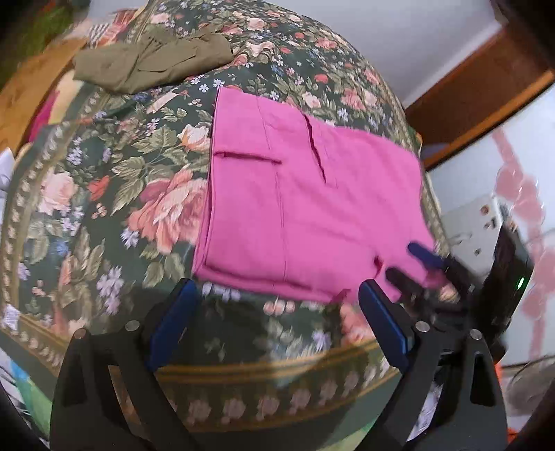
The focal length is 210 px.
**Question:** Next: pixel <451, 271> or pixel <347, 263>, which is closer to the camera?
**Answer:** Pixel <347, 263>.

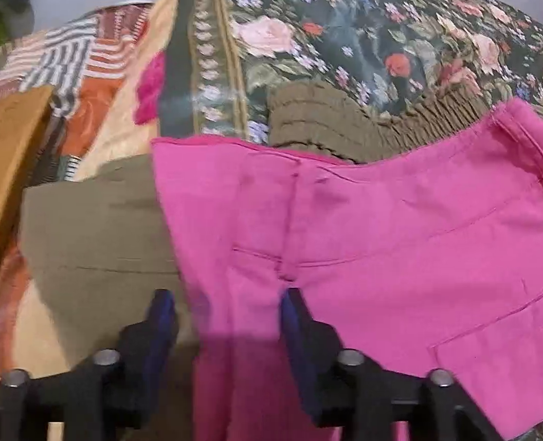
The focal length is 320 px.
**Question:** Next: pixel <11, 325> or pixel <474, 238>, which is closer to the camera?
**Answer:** Pixel <474, 238>.

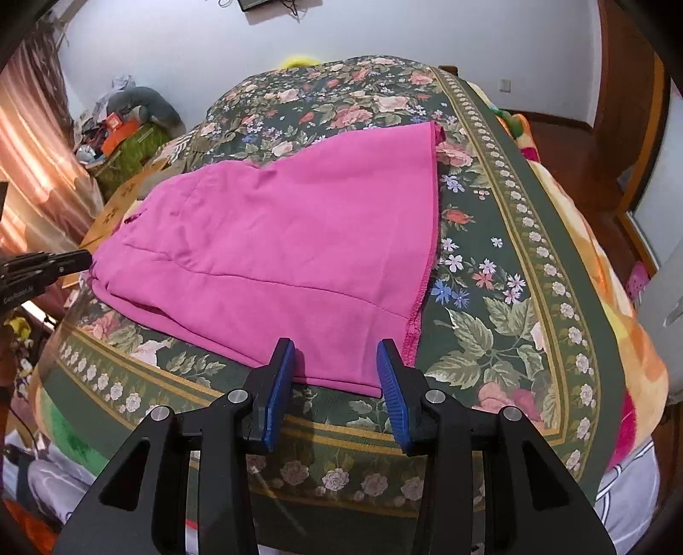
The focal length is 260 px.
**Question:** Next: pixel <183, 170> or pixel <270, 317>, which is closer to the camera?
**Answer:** Pixel <270, 317>.

